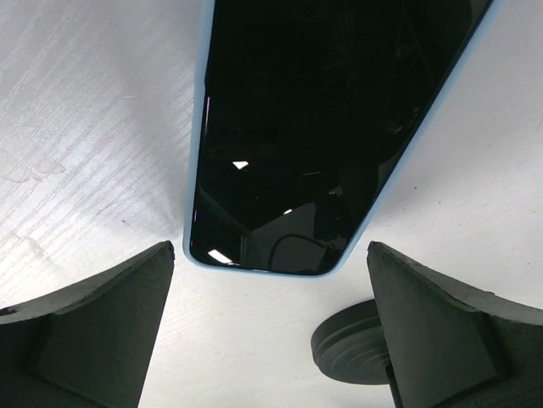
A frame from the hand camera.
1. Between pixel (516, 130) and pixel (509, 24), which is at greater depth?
pixel (516, 130)
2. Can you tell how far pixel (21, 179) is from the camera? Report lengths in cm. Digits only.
12.9
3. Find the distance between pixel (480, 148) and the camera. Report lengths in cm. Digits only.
13.0
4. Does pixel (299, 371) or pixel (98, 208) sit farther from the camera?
pixel (299, 371)
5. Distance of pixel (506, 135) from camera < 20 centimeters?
yep
